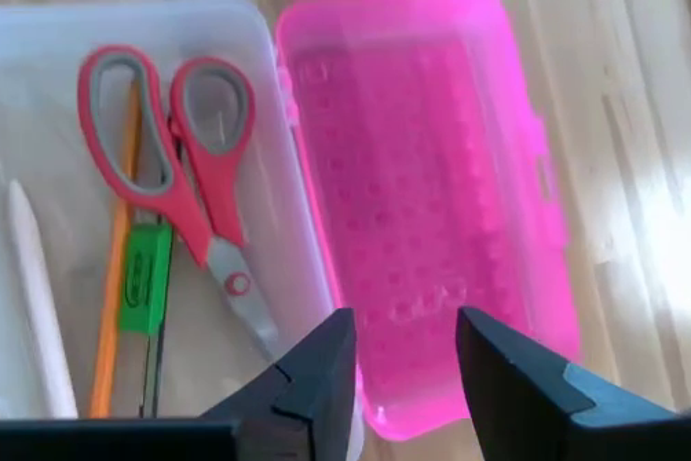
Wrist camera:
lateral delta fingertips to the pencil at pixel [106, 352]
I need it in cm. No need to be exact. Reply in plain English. The horizontal offset in the image from the tool tip to the pencil at pixel [106, 352] is 13 cm left.
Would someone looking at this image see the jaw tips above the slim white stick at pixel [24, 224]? No.
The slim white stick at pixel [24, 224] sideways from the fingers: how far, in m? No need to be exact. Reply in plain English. The lateral move that lines the hand up with the slim white stick at pixel [24, 224] is 0.16 m left.
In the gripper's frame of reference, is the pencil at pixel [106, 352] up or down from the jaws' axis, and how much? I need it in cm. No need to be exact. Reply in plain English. The gripper's vertical error to the pencil at pixel [106, 352], expressed in its own frame, is 6 cm down.
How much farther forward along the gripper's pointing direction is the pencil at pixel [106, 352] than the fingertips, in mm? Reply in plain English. Projected onto the approach axis, the distance from the fingertips to the pencil at pixel [106, 352] comes to 77 mm.
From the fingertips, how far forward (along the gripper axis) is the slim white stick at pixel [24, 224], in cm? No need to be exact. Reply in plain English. Depth-wise, along the approach, the slim white stick at pixel [24, 224] lies in front of the fingers by 9 cm.
